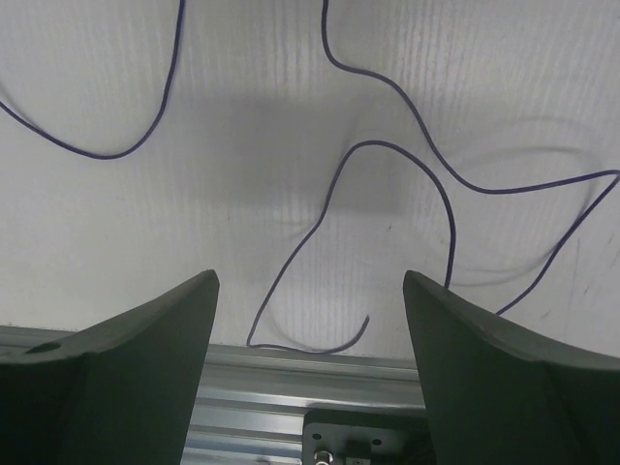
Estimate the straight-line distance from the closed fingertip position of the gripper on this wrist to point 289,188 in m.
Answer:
0.066

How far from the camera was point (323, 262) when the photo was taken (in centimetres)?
21.8

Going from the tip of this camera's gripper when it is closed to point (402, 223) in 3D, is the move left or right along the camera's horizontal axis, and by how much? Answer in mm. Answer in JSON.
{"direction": "right", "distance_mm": 50}

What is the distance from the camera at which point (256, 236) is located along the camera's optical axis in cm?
21.3

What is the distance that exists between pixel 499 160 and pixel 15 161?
25.4 cm

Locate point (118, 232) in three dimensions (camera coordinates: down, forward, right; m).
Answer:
(0.000, 0.217, -0.112)

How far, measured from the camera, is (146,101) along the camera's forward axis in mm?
184

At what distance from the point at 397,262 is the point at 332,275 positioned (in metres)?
0.038

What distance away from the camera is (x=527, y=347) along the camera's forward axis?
0.245 ft

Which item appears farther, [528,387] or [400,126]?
[400,126]

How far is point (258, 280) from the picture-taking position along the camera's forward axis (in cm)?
22.6

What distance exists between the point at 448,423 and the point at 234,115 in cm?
15.7

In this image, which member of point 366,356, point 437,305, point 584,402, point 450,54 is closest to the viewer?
point 584,402

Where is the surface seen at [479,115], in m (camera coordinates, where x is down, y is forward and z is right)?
(-0.055, 0.179, 0.079)

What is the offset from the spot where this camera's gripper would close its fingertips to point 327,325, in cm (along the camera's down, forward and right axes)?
(4.0, 8.7, 1.1)

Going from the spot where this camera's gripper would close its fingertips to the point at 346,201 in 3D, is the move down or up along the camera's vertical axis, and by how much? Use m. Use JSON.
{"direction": "up", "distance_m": 0.034}

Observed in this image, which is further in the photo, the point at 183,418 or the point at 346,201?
the point at 346,201

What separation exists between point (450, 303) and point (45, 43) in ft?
0.685

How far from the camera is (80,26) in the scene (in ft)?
0.564

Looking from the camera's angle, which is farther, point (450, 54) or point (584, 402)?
point (450, 54)

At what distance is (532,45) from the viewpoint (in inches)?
6.51

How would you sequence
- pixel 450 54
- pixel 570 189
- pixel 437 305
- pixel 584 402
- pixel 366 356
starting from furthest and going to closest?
pixel 366 356, pixel 570 189, pixel 450 54, pixel 437 305, pixel 584 402

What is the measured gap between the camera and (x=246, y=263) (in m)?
0.221

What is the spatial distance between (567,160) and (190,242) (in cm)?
20.3

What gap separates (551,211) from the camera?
197 millimetres

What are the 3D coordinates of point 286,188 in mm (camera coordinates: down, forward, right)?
(-23, 200, -14)

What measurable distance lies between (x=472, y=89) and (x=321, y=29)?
74mm
